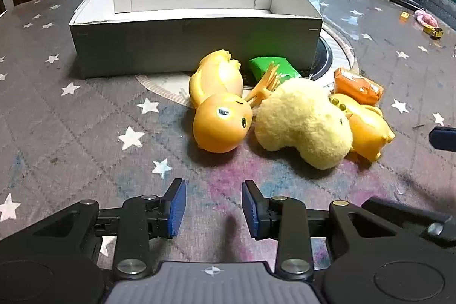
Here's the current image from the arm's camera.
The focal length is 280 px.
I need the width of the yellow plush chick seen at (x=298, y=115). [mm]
52 mm
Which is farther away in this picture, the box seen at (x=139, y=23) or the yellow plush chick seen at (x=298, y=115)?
The box
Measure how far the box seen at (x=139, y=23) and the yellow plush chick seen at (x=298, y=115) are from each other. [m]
0.175 m
